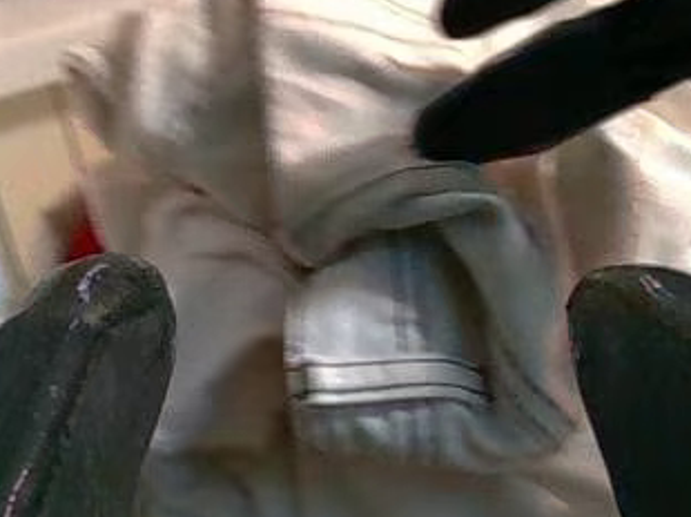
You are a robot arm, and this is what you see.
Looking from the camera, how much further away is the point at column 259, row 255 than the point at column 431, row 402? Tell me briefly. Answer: Around 7.4 centimetres deeper.
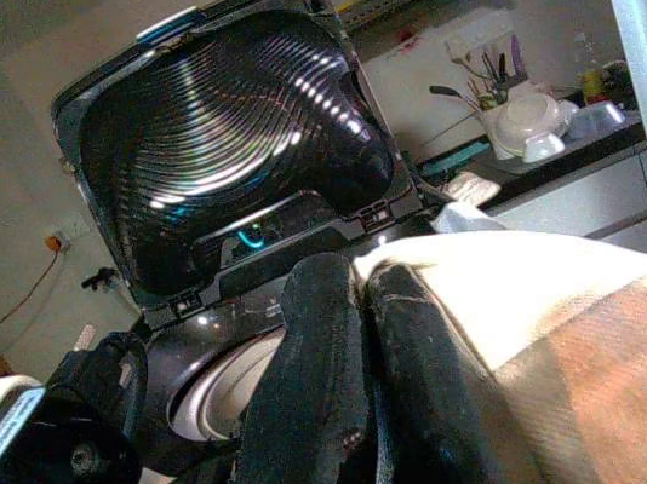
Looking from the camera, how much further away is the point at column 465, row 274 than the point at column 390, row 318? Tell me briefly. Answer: Around 2.3 centimetres deeper.
